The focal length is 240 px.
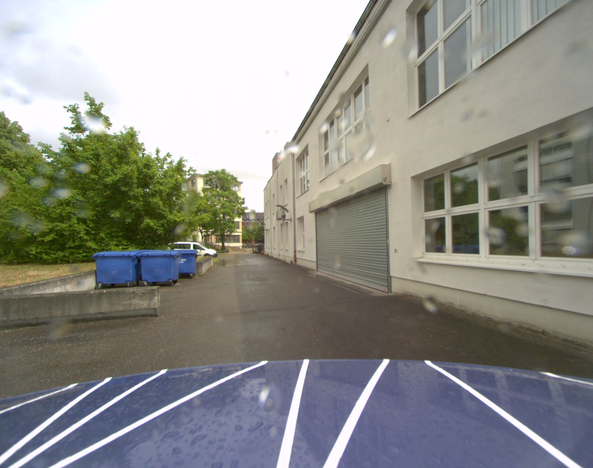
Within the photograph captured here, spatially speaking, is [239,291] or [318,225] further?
[318,225]

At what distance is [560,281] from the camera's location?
322 centimetres

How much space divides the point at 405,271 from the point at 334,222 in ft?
15.3

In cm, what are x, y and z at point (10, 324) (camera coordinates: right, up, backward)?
(-477, -151, -414)

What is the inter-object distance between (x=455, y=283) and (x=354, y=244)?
4.33m

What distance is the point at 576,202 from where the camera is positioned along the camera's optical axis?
314 cm

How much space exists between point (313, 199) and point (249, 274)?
17.8 feet

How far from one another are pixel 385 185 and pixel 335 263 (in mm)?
4653

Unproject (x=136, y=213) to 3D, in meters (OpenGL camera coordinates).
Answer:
(-8.12, 1.04, -12.53)

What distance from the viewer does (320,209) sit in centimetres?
1113

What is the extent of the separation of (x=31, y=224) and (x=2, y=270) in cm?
213

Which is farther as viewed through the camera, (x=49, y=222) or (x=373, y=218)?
(x=49, y=222)

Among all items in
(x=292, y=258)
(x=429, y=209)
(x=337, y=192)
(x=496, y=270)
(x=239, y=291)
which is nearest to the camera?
(x=496, y=270)

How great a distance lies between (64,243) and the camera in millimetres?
11235

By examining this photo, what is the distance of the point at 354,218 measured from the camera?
8677 mm

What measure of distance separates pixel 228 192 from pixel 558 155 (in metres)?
41.6

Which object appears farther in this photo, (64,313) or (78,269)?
(78,269)

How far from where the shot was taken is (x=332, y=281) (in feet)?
33.4

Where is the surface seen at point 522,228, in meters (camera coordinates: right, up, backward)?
(7.22, 0.18, -7.23)

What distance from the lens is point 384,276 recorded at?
6.87m

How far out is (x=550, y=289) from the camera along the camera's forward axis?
10.4 ft

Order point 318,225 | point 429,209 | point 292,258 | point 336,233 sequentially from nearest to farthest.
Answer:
point 429,209 < point 336,233 < point 318,225 < point 292,258

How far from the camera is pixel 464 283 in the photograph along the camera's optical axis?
174 inches
